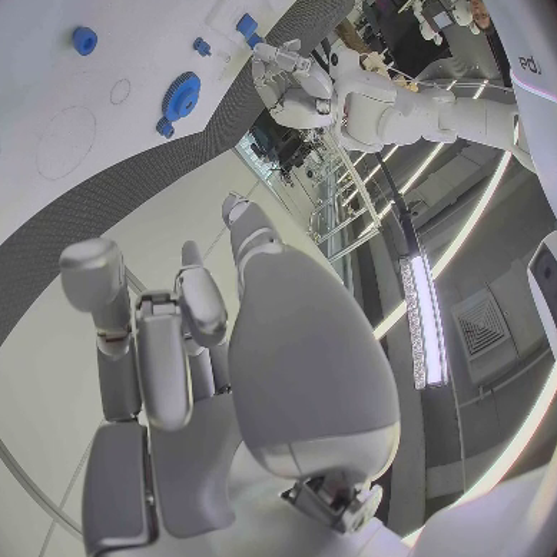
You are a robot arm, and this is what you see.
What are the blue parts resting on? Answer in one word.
Table
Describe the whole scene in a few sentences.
A grey robotic hand with jointed fingers fills the lower part of the view, seen close up from a wrist camera. At the upper left, several blue plastic parts, including a toothed gear, sit on a white surface with a dark textured edge. Another pale robotic hand and arm reach in near the top, and curved strips of light run across a grey background on the right.
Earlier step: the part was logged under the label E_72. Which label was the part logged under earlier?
E_72
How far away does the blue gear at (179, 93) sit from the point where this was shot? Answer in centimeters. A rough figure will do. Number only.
18
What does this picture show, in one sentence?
A close-up of a grey robotic hand, with blue gear-like parts on a white surface and a second robotic hand near them.
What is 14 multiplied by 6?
84
